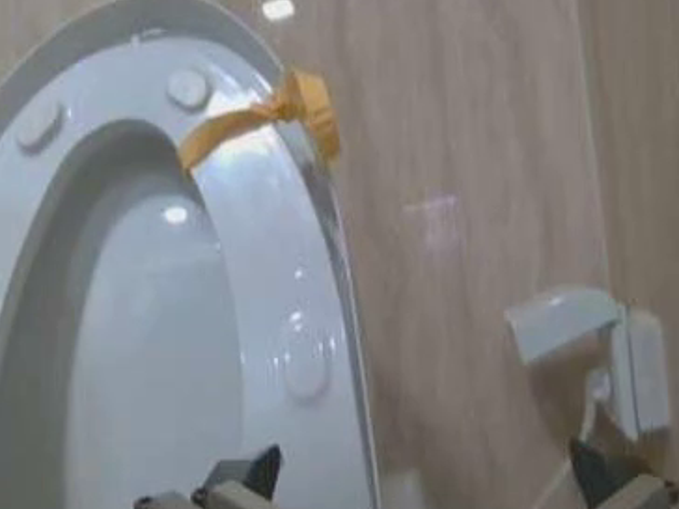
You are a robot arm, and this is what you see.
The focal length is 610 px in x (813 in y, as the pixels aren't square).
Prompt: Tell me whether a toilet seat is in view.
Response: Yes, a toilet seat is in view.

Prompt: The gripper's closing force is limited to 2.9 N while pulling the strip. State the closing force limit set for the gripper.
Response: 2.9 N

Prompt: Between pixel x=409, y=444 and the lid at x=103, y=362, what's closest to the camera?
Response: the lid at x=103, y=362

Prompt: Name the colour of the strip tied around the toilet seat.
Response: The strip is yellow-orange.

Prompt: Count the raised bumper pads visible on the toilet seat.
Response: There are three bumper pads visible.

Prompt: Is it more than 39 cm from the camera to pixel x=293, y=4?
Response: yes

